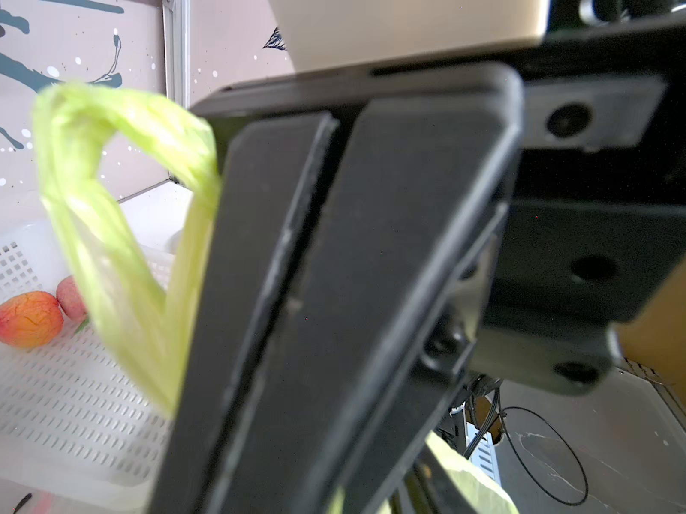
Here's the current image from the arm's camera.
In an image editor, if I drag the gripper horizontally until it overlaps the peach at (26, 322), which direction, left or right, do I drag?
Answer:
Left
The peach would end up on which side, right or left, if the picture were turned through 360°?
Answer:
Left
